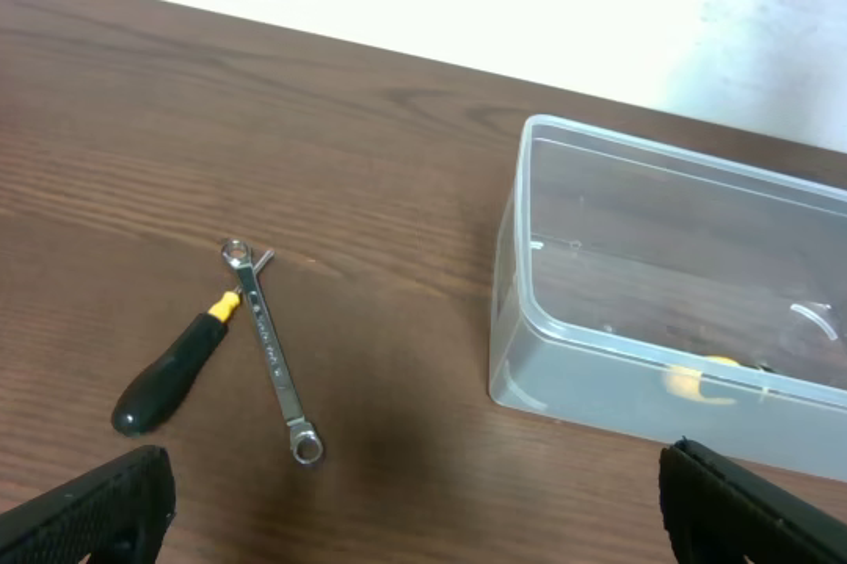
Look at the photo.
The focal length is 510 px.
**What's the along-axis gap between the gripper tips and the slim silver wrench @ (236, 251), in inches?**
About 10.2 inches

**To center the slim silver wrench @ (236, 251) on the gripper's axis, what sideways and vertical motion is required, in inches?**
5.1 inches left, 2.5 inches down

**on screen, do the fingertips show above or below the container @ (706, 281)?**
Below

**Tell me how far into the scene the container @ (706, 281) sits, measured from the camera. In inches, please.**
About 16.5 inches

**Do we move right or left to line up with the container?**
Right

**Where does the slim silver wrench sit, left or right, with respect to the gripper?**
Left

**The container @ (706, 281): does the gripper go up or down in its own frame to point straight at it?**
Down

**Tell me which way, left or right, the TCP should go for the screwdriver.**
Left

